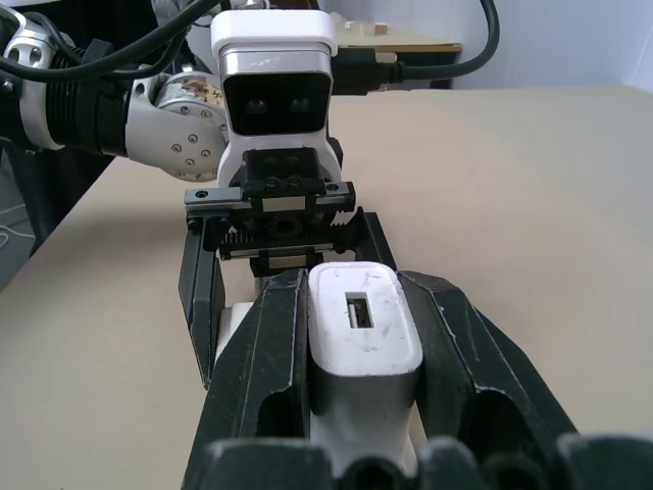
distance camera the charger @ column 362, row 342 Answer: 7.9 centimeters
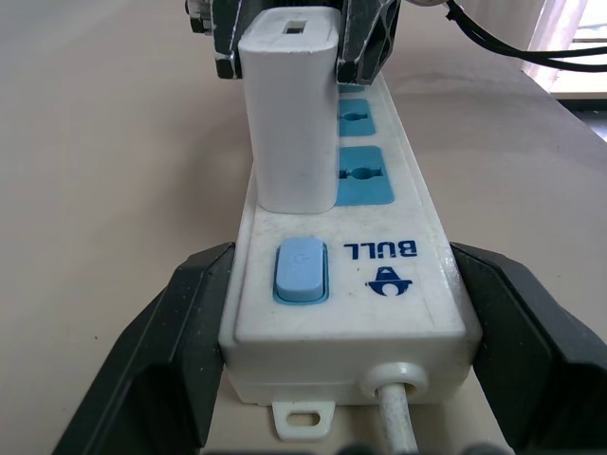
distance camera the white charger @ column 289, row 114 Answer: 8.6 centimeters
